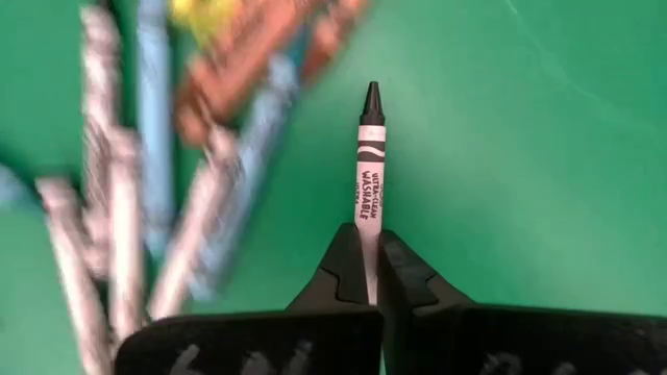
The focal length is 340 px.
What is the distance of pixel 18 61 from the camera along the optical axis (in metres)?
0.124

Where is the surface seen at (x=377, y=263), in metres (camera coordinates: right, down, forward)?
(0.012, 0.020, 0.091)

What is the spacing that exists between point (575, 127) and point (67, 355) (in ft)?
0.713

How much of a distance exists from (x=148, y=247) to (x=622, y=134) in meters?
0.182

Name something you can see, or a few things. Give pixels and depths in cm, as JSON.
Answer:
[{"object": "grey-white crayon", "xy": [371, 166], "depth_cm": 11.4}]

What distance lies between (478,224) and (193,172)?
111mm

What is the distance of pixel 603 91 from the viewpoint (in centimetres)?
12.4

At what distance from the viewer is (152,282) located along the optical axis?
129 millimetres

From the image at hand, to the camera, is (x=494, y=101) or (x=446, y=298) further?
(x=494, y=101)

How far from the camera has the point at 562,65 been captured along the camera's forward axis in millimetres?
124

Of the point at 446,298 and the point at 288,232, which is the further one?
the point at 288,232

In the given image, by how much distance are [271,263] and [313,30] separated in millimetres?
87

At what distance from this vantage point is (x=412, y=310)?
6.5 centimetres

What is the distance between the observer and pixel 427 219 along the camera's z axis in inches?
5.16

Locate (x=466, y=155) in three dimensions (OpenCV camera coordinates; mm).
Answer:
(50, -12, 129)

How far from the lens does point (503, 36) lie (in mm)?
124

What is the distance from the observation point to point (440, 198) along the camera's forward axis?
130 mm
